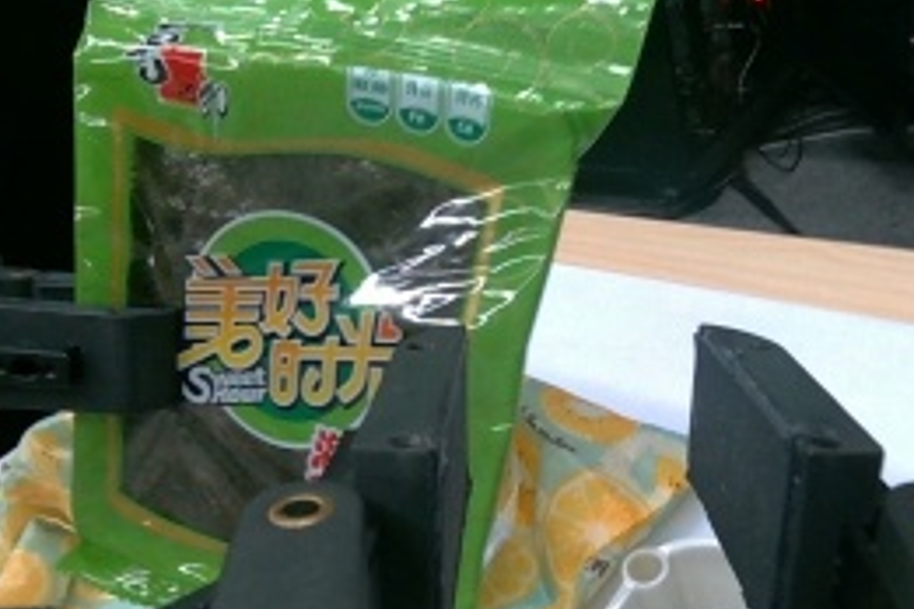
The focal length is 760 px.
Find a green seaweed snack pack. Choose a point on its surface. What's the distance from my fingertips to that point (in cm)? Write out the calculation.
Where the fingertips would meet: pixel (577, 383), depth ≈ 11.2 cm
Green seaweed snack pack: pixel (341, 120), depth ≈ 16.2 cm
Ahead = object depth − fingertip depth = 16.2 − 11.2 = 5.0 cm
Right of the fingertips ≈ -4.6 cm
Down from the fingertips ≈ -5.3 cm
Total distance = √(ahead² + right² + down²) = √(5.0² + (-4.6)² + (-5.3)²) = 8.6 cm
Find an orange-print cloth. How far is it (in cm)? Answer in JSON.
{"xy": [597, 474], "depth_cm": 31.2}
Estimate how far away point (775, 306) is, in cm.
42.1
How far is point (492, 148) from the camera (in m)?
0.161
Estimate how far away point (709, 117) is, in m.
1.832
